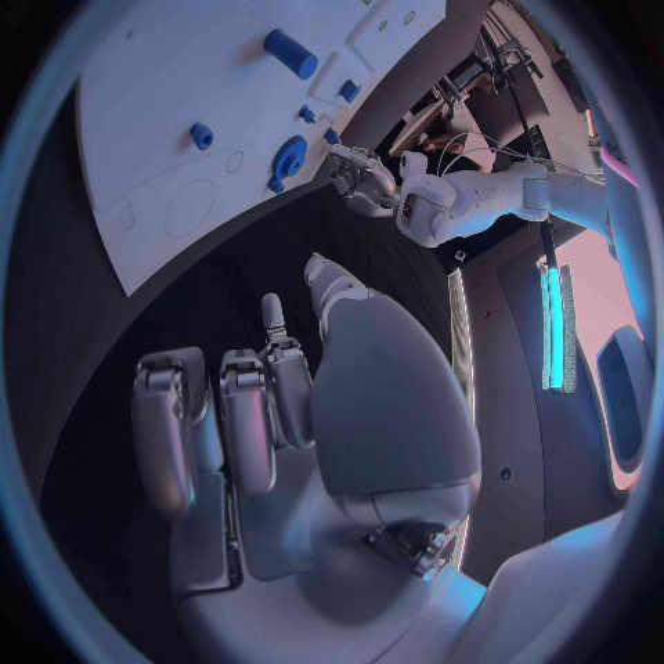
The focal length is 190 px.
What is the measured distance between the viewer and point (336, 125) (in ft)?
0.824

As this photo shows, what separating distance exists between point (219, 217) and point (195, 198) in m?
0.064

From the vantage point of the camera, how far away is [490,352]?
4.330 ft

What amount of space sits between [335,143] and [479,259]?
290.2 cm

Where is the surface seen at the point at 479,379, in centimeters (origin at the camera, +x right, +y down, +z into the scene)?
(132.2, 33.7, 128.2)

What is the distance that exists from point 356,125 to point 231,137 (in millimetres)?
322

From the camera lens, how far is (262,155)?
7.25 inches

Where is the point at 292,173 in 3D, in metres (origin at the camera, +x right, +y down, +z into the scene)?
(-0.052, -0.191, 0.241)

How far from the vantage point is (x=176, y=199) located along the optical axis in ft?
0.404

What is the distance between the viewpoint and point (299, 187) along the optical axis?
38.4 centimetres

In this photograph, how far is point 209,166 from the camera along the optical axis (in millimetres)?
131

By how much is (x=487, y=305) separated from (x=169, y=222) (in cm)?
245.0

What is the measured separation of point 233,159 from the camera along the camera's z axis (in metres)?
0.151

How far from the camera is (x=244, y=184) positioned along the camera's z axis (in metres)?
0.202

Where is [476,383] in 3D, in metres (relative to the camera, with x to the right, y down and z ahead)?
(1.291, 0.364, 1.283)

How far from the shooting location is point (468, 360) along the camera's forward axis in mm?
1471
